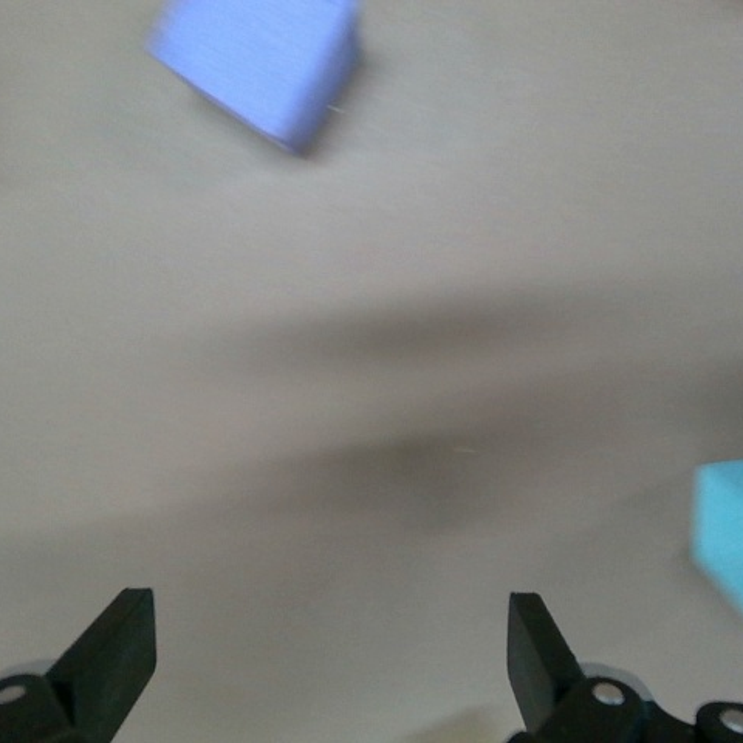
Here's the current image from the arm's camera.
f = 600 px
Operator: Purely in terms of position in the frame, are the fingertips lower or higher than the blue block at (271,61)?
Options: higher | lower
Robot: lower
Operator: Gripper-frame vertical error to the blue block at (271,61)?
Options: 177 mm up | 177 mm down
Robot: 177 mm up
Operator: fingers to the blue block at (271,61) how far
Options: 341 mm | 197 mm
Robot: 197 mm
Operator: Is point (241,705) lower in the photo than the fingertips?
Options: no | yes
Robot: yes
